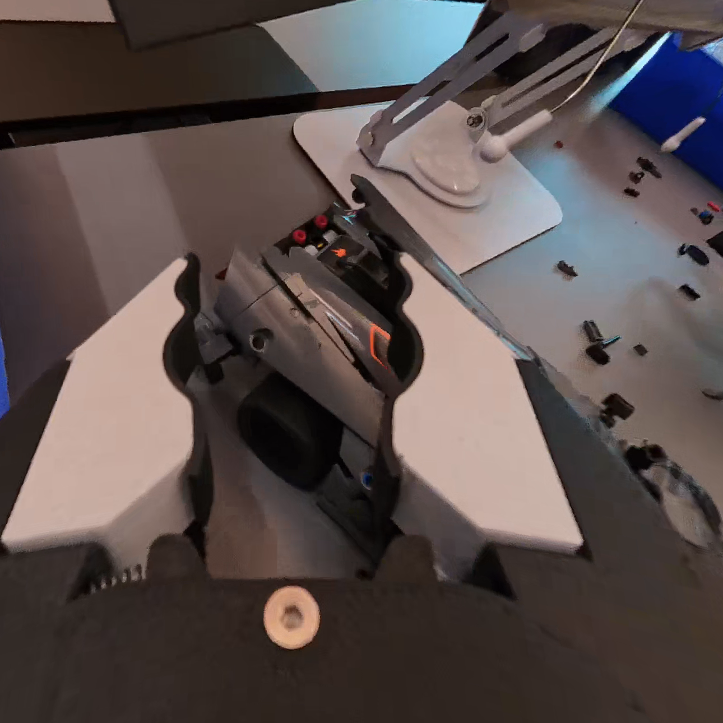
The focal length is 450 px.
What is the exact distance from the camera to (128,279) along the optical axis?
20.5 centimetres

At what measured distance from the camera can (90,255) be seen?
201 millimetres

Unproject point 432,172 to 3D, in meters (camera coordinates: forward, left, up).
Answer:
(0.350, -0.053, 0.151)

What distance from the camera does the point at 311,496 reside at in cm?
20.7

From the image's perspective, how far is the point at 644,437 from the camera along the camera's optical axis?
33.4 centimetres

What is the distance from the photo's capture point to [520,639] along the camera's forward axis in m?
0.06

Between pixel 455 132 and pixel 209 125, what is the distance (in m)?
0.23

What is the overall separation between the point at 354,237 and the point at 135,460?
14.2 centimetres

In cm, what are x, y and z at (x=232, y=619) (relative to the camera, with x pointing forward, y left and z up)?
(5.1, 1.5, -2.7)

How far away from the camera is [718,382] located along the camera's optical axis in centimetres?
40.9

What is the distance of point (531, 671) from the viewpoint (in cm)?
5.3

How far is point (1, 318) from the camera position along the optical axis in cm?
17.1

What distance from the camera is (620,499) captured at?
7.5 centimetres

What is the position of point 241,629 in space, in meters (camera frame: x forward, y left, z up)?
(0.051, 0.014, -0.028)

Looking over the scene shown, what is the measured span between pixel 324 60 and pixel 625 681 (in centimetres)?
45.5
